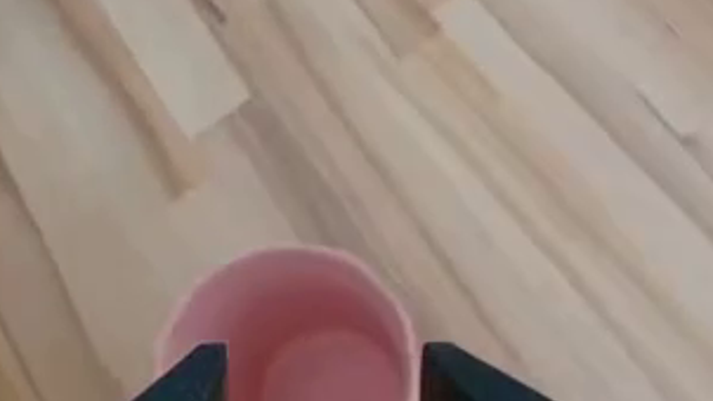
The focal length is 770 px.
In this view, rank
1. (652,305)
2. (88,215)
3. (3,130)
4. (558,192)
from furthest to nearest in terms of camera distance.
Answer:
(3,130) → (88,215) → (558,192) → (652,305)

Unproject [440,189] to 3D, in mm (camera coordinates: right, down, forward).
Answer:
(37, -4, 366)

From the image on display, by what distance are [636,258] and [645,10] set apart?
122 mm

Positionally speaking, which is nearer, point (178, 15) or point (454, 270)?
point (454, 270)

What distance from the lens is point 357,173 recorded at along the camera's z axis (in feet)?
1.23

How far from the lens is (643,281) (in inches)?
13.25

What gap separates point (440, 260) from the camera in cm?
35.3

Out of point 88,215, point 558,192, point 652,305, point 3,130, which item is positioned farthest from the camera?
point 3,130

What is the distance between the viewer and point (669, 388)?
1.047 ft

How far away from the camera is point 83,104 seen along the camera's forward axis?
417 millimetres

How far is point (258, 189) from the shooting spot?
0.38 meters

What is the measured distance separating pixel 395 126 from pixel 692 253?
141 millimetres

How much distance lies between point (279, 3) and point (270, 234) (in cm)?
13.2

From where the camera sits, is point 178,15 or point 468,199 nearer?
point 468,199

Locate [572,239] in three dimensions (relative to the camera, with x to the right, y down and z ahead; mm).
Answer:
(92, 17, 348)

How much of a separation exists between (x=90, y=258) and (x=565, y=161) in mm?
234

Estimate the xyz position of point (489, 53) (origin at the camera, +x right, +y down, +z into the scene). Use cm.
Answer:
(6.3, -7.1, 38.8)

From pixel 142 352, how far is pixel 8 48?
0.693ft

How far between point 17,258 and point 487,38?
26.4 centimetres

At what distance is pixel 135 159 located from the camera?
1.307ft

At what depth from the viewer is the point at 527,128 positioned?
371 millimetres

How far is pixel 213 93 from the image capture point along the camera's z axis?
406 mm

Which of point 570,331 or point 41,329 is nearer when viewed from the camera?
point 570,331
